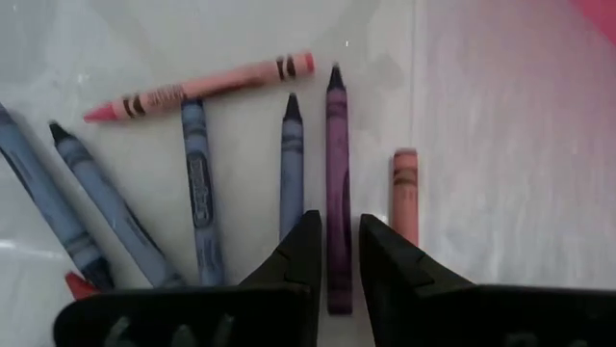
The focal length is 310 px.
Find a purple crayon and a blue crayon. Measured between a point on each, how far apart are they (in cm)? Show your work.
Purple crayon: at (336, 145), depth: about 11.0 cm
Blue crayon: at (292, 165), depth: about 11.0 cm
Difference across the image: about 1.7 cm
Depth difference = 11.0 - 11.0 = 0.0 cm
Total distance = sqrt(difference across the image^2 + depth difference^2) = sqrt(1.7^2 + 0.0^2) = 1.7 cm
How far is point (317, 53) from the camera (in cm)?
12.6
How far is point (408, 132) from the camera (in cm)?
11.6
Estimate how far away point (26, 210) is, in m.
0.119
